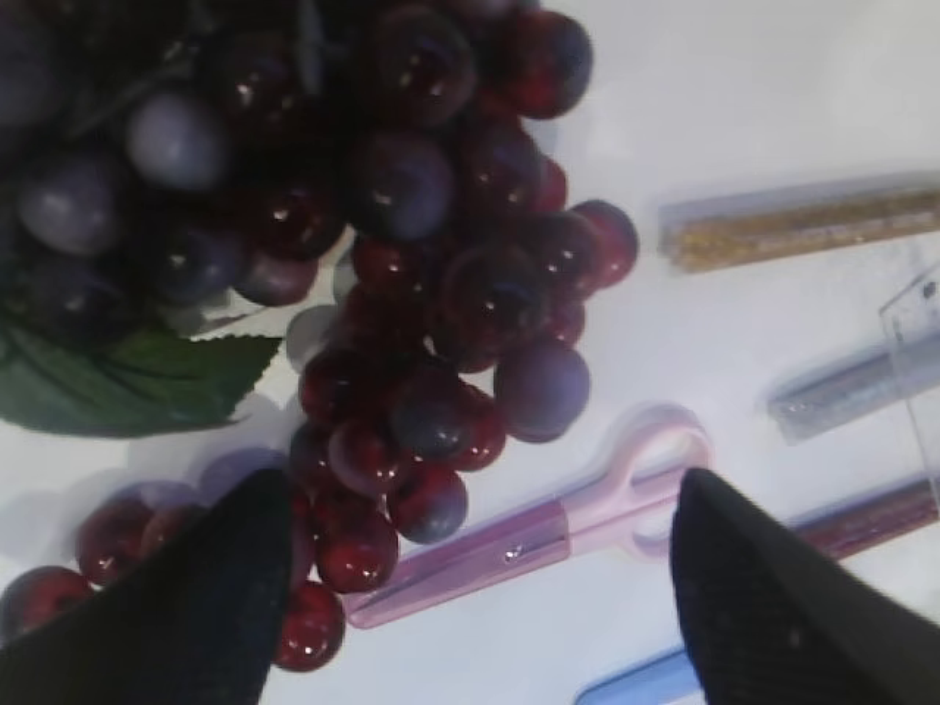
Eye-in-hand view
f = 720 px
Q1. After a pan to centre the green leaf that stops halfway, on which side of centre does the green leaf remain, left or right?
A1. left

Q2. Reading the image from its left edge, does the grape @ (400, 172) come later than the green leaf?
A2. yes

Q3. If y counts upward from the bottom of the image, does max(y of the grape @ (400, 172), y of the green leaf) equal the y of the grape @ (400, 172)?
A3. yes

